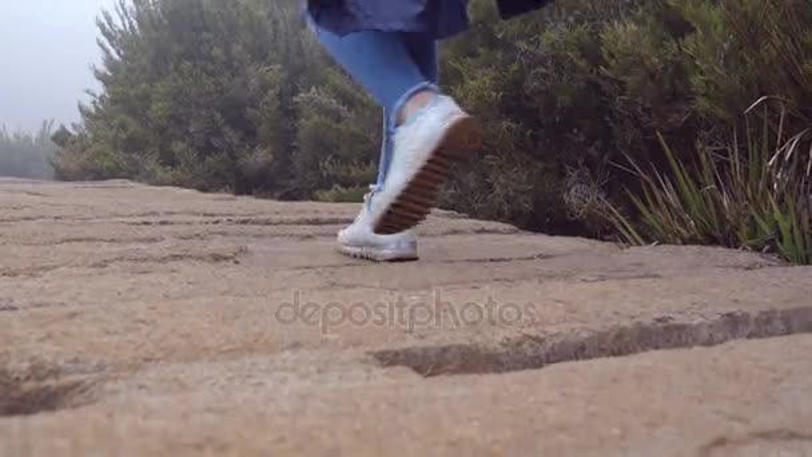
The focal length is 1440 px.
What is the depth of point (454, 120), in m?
2.284
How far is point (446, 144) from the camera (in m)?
2.297
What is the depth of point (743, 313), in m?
1.950
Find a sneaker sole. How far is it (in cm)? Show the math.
Location: (430, 178)
Endpoints: (386, 234), (476, 119)
Size in the image = √((476 − 386)² + (234 − 119)²) = 146 px
Physical size ≈ 23.5 cm
Distance from the camera = focal length × physical size ÷ size in the image = 1440 × 23.5 ÷ 146 = 231.8 cm
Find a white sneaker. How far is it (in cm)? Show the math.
Location: (422, 165)
Endpoints: (381, 234), (457, 106)
Size in the image = √((457 − 381)² + (234 − 106)²) = 149 px
Physical size ≈ 24.0 cm
Distance from the camera = focal length × physical size ÷ size in the image = 1440 × 24.0 ÷ 149 = 231.9 cm
